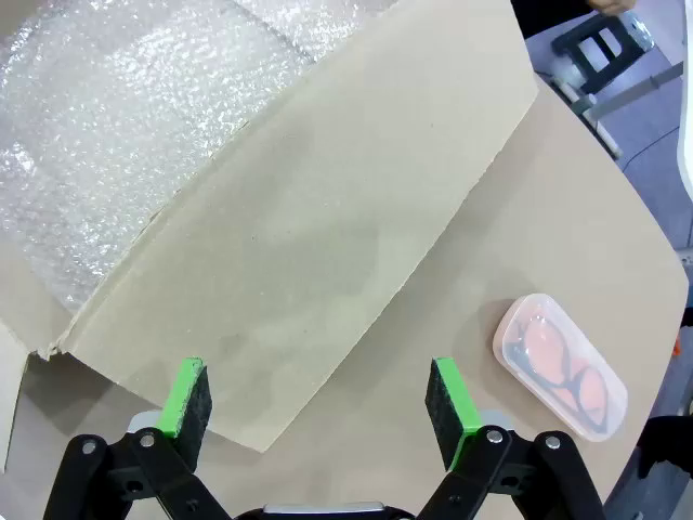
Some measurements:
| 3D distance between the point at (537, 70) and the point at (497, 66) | 169 cm |
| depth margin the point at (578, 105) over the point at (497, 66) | 120 cm |
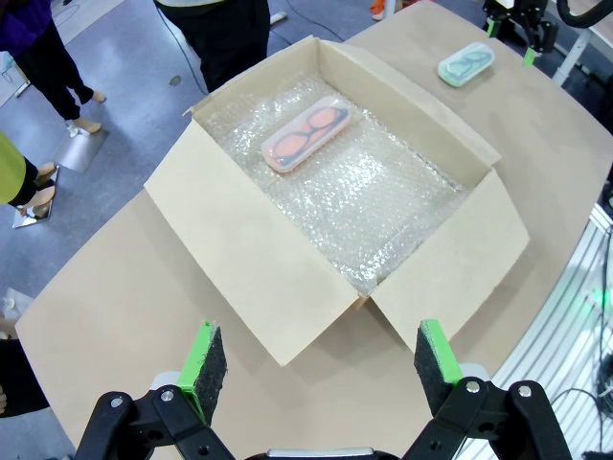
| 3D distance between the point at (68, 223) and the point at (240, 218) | 164 cm |
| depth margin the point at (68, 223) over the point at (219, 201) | 111 cm |
